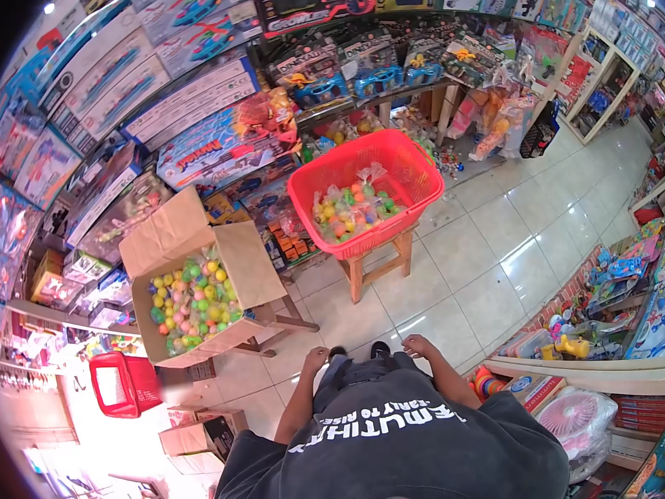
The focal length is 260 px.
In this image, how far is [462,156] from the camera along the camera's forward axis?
5.115 feet

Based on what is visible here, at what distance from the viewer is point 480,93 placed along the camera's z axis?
101.5cm

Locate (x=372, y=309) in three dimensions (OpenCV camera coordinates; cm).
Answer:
(22.4, 34.4, 142.5)

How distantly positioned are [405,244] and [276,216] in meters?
0.71

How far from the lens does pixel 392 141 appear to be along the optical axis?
0.74 metres

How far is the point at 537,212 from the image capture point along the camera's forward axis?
148.5 centimetres

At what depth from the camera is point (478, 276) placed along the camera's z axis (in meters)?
1.39

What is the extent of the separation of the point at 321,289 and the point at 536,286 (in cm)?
142.9

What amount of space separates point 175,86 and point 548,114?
2050 millimetres

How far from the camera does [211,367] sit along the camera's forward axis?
1380 mm

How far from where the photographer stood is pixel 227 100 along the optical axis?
1.912 ft

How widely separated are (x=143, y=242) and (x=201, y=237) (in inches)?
9.20

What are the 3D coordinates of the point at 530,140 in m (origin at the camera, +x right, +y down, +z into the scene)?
(1.337, -0.767, 1.249)

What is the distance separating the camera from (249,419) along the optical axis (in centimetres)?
128.6

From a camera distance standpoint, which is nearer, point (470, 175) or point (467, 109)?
point (467, 109)

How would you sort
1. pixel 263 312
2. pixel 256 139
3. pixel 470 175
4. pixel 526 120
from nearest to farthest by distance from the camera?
pixel 256 139 < pixel 263 312 < pixel 526 120 < pixel 470 175

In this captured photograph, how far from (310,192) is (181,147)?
428 millimetres

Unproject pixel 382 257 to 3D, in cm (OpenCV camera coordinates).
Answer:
(29.5, 4.7, 149.9)

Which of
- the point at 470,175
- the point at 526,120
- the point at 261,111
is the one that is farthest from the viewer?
the point at 470,175

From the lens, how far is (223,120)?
0.58m

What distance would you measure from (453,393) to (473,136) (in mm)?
1973

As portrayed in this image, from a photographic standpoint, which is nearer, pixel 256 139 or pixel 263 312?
pixel 256 139
